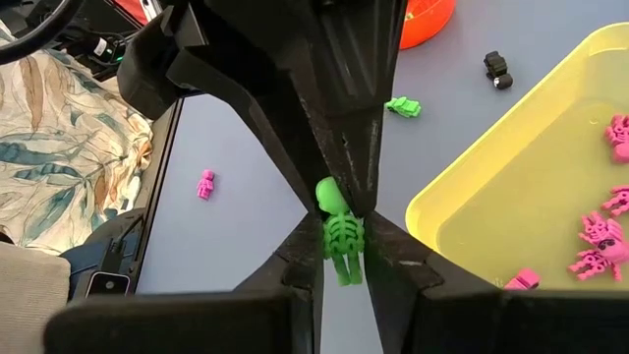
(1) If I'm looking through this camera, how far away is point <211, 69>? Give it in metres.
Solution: Close to 0.102 m.
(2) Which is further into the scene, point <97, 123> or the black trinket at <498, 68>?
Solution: Point <97, 123> is deeper.
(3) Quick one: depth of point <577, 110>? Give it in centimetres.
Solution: About 24.1 cm from the camera.
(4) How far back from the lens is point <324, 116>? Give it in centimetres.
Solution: Close to 8.6 cm.
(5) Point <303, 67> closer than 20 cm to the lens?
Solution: Yep
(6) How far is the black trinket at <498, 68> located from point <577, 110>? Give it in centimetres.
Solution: Straight line: 6.8 cm.
